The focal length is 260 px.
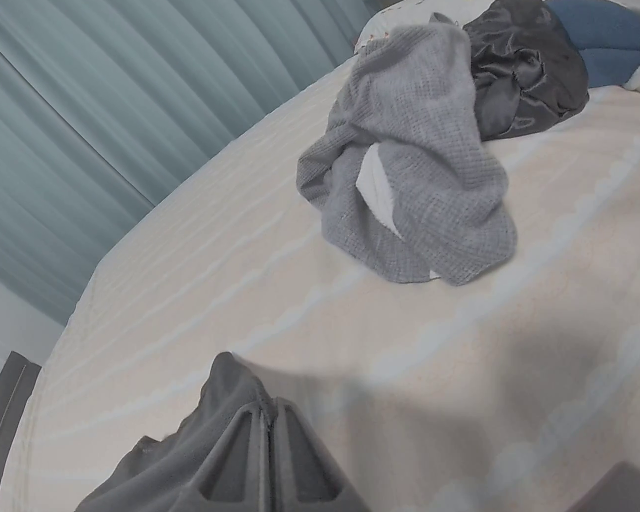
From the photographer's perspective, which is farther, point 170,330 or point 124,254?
point 124,254

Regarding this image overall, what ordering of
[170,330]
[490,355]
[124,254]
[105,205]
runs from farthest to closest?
1. [105,205]
2. [124,254]
3. [170,330]
4. [490,355]

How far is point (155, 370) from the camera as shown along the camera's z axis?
0.23 meters

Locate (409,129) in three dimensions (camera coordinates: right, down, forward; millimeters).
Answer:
(57, -76, 149)

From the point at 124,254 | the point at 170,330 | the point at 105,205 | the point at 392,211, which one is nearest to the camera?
the point at 392,211

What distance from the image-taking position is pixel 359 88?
0.628 ft

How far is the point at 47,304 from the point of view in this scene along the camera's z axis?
1.34 meters

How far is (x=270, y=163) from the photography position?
463mm

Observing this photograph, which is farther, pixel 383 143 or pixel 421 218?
pixel 383 143

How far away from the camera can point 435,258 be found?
0.484 feet

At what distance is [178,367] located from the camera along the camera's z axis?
8.57 inches

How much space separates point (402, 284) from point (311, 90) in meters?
0.84

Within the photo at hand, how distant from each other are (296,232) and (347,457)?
0.678 feet

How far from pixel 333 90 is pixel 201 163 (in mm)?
863

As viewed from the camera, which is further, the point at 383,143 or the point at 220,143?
the point at 220,143

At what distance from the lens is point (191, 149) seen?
3.719 feet

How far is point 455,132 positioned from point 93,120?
1516 millimetres

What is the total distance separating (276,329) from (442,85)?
207 mm

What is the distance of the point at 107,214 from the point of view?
45.64 inches

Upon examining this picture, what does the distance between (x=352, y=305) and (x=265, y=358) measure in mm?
76

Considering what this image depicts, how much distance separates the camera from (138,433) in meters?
0.18

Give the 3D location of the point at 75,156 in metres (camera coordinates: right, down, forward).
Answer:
(-1.255, -0.567, 0.921)

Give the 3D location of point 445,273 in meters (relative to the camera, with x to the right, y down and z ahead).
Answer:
(0.074, 0.009, 0.147)
